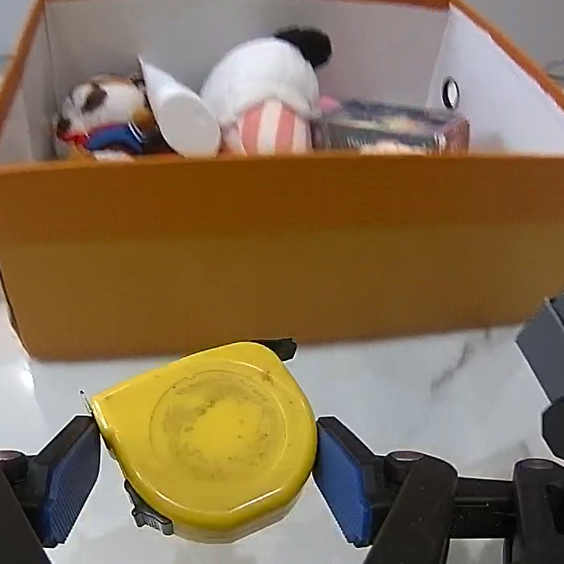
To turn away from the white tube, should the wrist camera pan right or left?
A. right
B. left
A
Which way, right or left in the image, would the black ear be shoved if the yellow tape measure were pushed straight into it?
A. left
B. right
B
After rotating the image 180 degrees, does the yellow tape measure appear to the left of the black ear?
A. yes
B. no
B
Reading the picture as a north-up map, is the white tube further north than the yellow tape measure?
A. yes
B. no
A
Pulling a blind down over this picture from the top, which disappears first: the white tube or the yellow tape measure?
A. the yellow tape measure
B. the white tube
B
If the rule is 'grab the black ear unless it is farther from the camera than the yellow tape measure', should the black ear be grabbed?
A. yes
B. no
B
